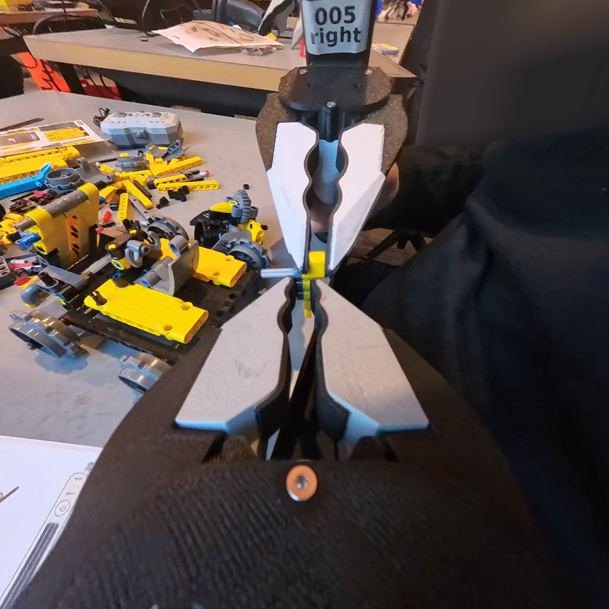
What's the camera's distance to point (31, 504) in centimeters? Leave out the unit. 12.3
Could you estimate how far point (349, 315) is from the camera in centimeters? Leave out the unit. 10.2
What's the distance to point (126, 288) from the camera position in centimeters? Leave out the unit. 16.2
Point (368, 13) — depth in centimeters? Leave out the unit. 14.8
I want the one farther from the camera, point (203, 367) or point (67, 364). point (67, 364)
